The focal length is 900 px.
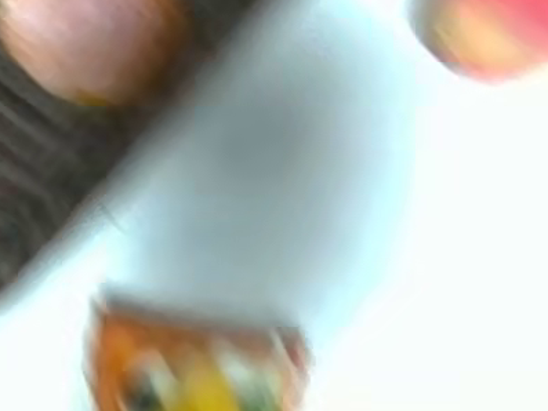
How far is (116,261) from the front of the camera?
39.5 centimetres

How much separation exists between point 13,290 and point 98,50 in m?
0.10

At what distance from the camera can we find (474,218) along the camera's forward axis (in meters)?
0.41

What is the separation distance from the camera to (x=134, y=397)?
13.13 inches

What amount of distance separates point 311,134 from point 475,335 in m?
0.12

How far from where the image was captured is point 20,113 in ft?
1.32

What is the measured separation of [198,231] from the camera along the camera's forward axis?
402mm

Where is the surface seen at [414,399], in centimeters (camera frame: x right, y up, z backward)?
(5.8, -8.2, -39.0)

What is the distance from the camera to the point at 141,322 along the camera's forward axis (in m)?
0.36

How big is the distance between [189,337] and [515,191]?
0.17m

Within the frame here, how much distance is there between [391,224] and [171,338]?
119 mm

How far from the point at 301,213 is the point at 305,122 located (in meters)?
0.04

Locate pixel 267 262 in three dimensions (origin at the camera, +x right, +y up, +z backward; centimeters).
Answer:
(-0.4, -2.5, -40.1)

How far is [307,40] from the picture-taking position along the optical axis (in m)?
0.43

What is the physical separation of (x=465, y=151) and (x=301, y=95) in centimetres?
8.0

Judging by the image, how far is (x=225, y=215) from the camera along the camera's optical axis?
1.330 feet

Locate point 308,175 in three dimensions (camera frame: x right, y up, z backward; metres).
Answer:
(0.015, 0.014, -0.414)

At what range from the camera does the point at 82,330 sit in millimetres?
386
